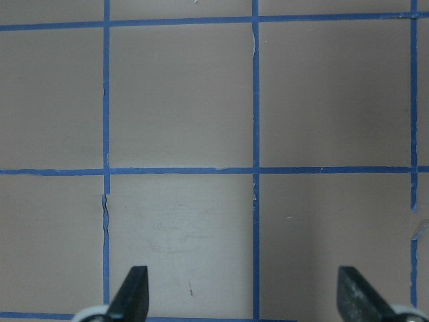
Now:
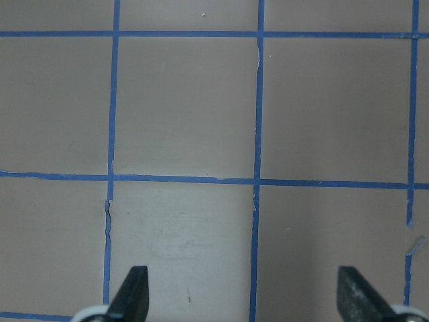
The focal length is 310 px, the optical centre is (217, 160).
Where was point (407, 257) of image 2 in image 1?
[412, 241]
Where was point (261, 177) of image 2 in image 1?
[260, 166]
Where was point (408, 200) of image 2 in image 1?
[412, 184]
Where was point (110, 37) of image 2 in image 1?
[101, 27]
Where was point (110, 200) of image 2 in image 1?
[107, 195]
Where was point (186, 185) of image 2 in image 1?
[184, 176]
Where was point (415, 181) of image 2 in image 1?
[418, 164]
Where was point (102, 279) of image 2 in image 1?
[102, 275]
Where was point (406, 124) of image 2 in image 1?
[407, 106]
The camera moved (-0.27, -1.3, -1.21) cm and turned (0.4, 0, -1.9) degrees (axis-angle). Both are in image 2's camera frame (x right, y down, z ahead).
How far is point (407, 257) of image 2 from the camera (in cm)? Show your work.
In image 1: (412, 241)
Lens distortion: small
Corrected for the turn = (412, 241) rotated by (-0.4, 0, 1.9) degrees = (410, 250)
Parallax in y = 250 - 257 = -7 px, too small to triangulate
Depth ≈ 49.0 cm
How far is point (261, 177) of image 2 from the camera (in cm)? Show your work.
In image 1: (260, 166)
Lens distortion: small
Corrected for the turn = (260, 166) rotated by (-0.4, 0, 1.9) degrees = (260, 170)
Parallax in y = 170 - 177 = -7 px, too small to triangulate
Depth ≈ 50.4 cm
